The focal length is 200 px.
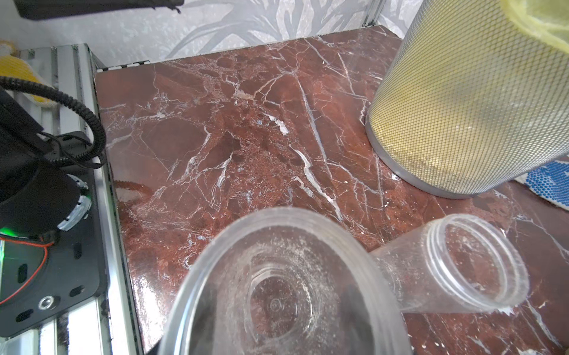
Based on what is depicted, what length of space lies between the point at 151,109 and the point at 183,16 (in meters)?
0.232

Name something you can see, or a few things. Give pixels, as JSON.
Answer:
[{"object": "empty clear jar", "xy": [277, 292]}]

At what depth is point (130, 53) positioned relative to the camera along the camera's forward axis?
406 millimetres

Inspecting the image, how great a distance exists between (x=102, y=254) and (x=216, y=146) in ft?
0.545

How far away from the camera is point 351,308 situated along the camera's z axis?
0.272 ft

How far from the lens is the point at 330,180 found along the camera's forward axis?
27.9cm

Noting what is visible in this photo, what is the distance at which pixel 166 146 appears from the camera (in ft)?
0.898

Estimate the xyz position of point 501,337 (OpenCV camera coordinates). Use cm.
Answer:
(23.2, 15.4, 20.7)

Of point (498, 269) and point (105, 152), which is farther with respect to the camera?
point (105, 152)

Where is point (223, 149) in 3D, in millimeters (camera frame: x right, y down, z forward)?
(-77, -39, 284)

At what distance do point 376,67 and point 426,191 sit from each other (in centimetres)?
30.1

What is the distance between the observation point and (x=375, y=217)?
0.259m

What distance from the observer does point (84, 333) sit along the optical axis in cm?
17.0

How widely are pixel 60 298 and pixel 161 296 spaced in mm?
79

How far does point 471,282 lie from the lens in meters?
0.118

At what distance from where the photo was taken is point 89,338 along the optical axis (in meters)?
0.169

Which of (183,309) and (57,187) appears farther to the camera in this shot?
(57,187)

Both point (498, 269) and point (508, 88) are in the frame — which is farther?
point (508, 88)
